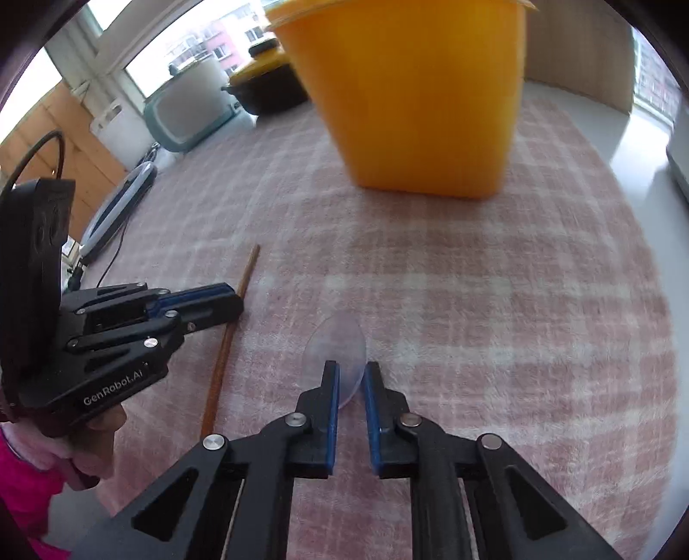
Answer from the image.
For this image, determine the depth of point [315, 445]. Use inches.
2.8 inches
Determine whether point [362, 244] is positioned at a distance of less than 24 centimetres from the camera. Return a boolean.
True
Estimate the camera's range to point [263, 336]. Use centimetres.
15.3 centimetres
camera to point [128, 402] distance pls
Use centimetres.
16.5 centimetres
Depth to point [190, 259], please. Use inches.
8.3 inches
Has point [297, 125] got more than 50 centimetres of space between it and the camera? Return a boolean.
False
